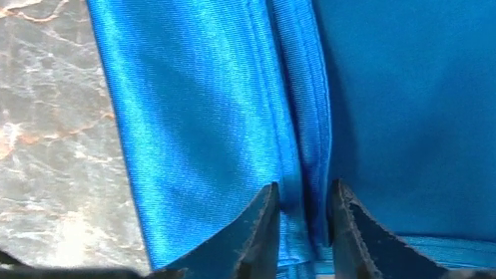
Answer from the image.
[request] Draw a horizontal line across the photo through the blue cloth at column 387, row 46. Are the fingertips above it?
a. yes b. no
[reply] b.
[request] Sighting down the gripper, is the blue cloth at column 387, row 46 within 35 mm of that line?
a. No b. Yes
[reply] a.
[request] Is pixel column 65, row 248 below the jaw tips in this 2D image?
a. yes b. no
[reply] a.
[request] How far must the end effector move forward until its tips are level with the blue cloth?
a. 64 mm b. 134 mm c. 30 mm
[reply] c.
